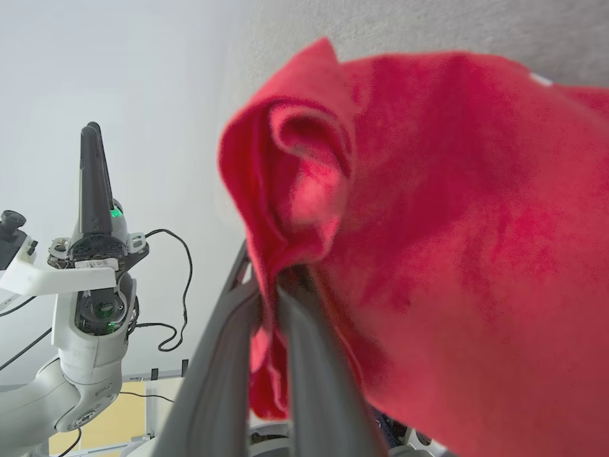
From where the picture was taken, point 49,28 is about 44.3 centimetres away.
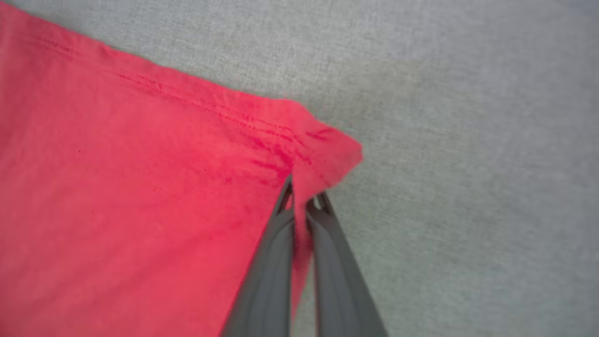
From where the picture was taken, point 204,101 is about 15.1 centimetres away.
